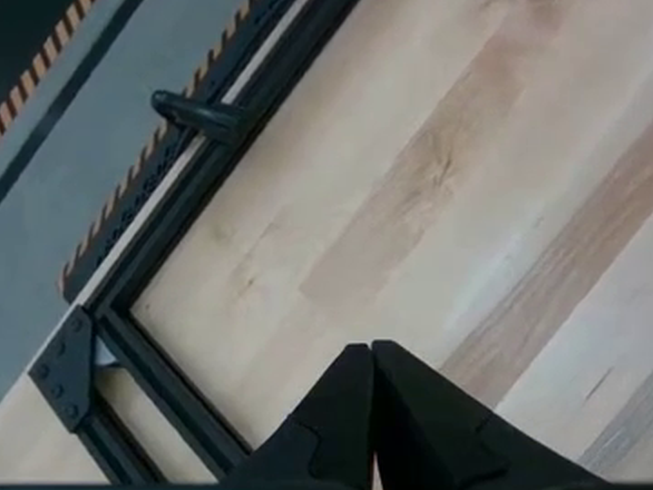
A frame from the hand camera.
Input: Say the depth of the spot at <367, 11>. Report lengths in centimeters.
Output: The camera is separated from the spot at <367, 11> by 39.4 cm.
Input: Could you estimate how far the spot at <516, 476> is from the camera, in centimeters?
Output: The camera sees the spot at <516, 476> at a depth of 5.9 cm.
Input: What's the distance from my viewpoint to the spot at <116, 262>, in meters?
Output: The camera is separated from the spot at <116, 262> by 0.401 m.
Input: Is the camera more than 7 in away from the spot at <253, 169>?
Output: Yes.
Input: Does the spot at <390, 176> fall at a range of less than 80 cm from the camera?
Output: Yes.
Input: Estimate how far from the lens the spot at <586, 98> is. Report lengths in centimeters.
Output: The estimated depth of the spot at <586, 98> from the camera is 32.4 cm.
